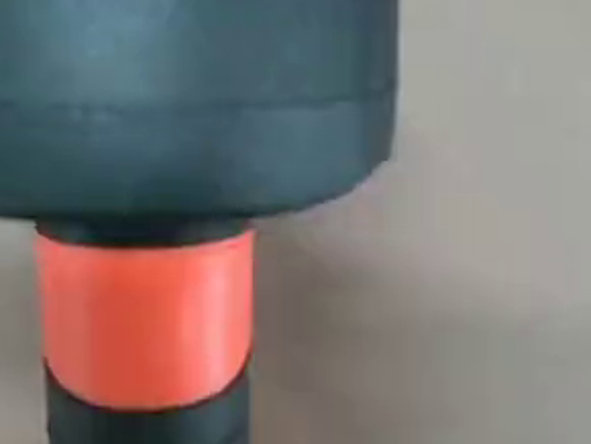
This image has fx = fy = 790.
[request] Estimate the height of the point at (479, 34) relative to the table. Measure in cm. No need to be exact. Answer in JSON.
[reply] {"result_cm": 0}
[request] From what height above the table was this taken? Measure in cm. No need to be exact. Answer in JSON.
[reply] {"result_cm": 18}
